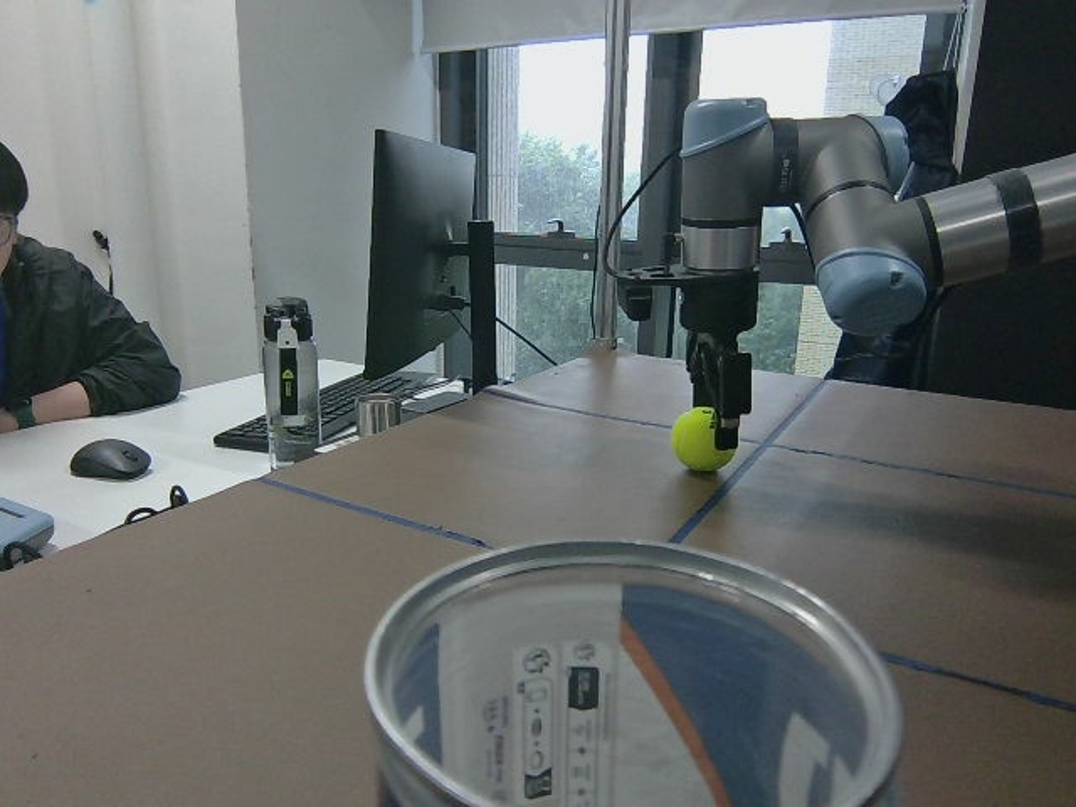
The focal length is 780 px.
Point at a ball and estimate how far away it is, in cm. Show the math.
Pixel: (693, 429)
Edge pixels: (685, 412), (713, 469)
Span in the image = √((713 - 685)² + (469 - 412)²) = 64 px
Actual span ≈ 6.5 cm
Depth = focal length · actual span / span in the image = 780 · 6.5 / 64 = 79.2 cm
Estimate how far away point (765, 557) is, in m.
0.622
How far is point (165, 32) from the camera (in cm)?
221.4
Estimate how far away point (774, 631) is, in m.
0.159
